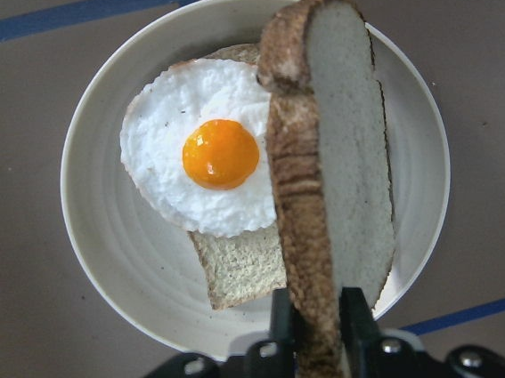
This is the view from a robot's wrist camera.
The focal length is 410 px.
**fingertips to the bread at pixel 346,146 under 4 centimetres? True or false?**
False

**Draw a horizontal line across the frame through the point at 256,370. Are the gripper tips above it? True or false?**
True

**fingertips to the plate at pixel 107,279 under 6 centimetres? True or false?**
False

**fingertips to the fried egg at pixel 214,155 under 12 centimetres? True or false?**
True

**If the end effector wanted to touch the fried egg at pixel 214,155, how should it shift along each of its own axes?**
Left by 4.6 centimetres, up by 6.0 centimetres, forward by 4.0 centimetres

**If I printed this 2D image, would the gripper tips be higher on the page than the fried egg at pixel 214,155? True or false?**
False

